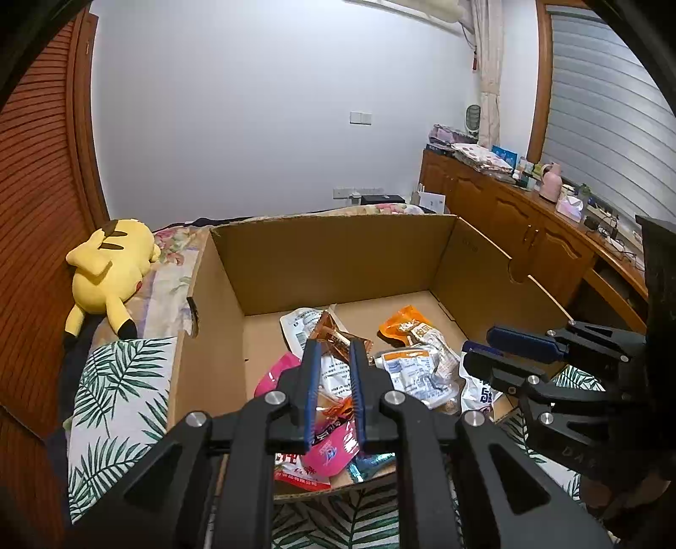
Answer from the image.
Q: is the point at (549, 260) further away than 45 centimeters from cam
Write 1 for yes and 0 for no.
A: 1
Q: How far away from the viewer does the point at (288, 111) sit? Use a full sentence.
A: Along the camera's viewing axis, the point at (288, 111) is 146.4 centimeters out.
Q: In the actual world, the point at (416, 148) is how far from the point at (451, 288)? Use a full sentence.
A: Between the point at (416, 148) and the point at (451, 288), the distance is 198.7 centimeters.
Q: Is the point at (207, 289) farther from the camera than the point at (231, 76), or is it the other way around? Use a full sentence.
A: Of the point at (207, 289) and the point at (231, 76), the more remote from the camera is the point at (231, 76).
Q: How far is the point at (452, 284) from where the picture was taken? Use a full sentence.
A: In camera coordinates, the point at (452, 284) has a depth of 32.9 centimeters.
